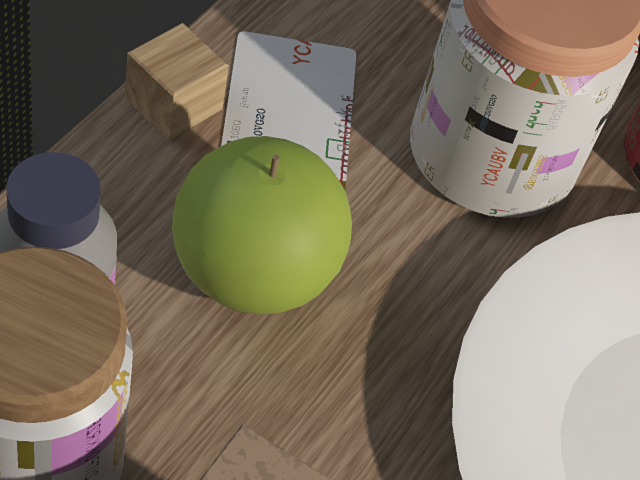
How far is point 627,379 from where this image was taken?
547mm

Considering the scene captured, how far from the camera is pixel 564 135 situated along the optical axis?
0.542m

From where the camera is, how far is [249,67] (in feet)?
2.021

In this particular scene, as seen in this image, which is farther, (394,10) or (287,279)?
(394,10)

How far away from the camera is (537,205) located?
58.0cm

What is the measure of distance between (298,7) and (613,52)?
7.09 inches

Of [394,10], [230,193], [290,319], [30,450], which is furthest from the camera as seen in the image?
[394,10]

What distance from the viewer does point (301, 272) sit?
504 millimetres

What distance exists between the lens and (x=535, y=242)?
0.585 metres

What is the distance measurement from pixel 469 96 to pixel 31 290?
0.652 feet

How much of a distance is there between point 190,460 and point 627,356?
0.179 meters

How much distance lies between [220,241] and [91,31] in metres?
1.245

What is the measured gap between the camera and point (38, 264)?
428 mm

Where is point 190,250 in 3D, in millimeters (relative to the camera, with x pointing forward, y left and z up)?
(509, 47, -4)

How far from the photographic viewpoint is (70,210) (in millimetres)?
447

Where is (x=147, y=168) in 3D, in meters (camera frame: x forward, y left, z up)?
(0.576, 0.071, 0.030)

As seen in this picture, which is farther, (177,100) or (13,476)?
(177,100)
